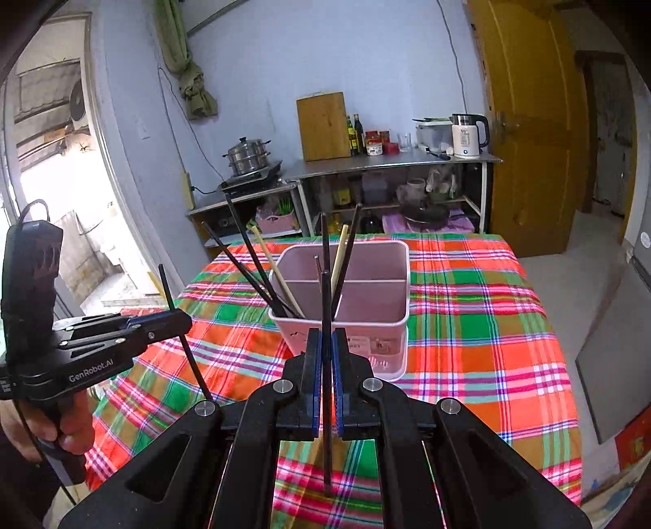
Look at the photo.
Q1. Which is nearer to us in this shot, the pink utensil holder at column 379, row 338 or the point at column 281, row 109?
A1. the pink utensil holder at column 379, row 338

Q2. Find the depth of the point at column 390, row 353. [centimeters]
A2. 25.0 centimeters

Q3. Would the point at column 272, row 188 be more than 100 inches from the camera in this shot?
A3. no

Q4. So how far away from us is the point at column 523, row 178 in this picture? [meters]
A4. 1.062 meters

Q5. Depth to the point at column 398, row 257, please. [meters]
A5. 0.273 meters

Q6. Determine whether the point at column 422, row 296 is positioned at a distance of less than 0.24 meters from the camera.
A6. no

